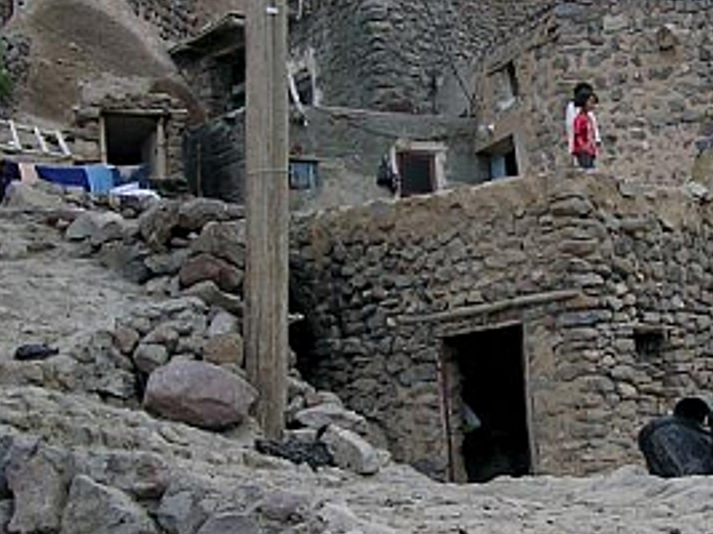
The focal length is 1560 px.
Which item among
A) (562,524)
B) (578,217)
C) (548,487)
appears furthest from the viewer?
(578,217)

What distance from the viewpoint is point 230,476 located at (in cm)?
644

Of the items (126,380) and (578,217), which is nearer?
(126,380)

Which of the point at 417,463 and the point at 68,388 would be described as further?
the point at 417,463

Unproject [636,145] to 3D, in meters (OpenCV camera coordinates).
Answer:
(2.62, -1.14, 14.46)

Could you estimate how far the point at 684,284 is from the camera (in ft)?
35.2

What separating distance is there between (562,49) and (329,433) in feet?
24.9

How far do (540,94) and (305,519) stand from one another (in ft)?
33.7

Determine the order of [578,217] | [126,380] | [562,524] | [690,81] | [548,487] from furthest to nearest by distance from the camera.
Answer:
[690,81] → [578,217] → [126,380] → [548,487] → [562,524]

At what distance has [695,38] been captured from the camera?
14.5m

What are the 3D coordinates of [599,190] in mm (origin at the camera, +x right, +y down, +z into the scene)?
(1615, -508, 10313)

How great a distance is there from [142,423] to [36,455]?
121 cm

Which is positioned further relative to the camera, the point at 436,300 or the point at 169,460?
the point at 436,300

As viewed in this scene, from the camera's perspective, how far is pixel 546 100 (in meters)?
15.0

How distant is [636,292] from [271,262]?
2.78 meters

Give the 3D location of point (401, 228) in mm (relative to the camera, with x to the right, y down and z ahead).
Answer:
(313, -266, 10736)

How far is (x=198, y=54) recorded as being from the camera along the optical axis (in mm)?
21000

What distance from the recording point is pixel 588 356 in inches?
397

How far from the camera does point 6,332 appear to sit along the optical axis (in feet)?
27.9

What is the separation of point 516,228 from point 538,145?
5116 mm

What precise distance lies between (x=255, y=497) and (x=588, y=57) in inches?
386

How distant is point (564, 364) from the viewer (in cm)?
1011

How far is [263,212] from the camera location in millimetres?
9014
